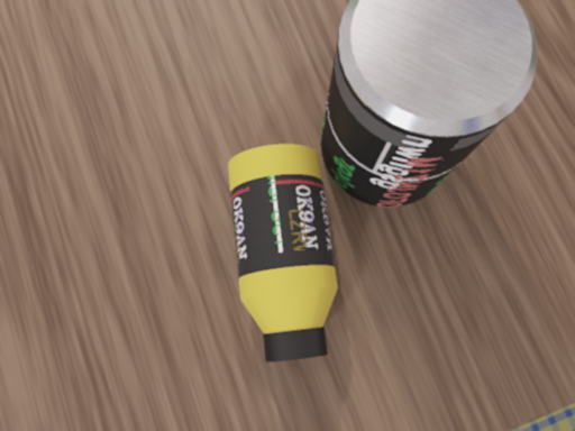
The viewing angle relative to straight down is 14 degrees.
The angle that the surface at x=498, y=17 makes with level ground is 0 degrees.
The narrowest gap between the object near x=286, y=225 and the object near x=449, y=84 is 0.005 m.
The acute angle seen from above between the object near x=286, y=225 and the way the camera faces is 7 degrees.
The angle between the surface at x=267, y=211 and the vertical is 76 degrees.
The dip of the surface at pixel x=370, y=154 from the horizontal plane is 90 degrees.
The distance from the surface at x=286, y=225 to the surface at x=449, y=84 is 0.093 m.
